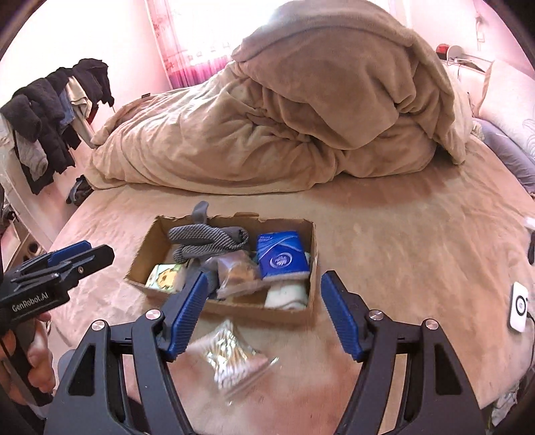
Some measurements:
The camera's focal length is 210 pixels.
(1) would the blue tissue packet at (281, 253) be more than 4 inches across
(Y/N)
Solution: N
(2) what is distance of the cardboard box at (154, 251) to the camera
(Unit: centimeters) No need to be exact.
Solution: ~31 centimeters
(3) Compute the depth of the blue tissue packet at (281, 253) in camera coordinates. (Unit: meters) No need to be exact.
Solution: ~0.24 meters
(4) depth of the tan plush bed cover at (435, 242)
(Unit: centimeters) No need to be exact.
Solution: ~26 centimeters
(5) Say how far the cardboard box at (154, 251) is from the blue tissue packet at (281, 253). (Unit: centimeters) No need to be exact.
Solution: ~21 centimeters
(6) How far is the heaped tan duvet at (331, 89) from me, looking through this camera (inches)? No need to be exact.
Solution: ~9 inches
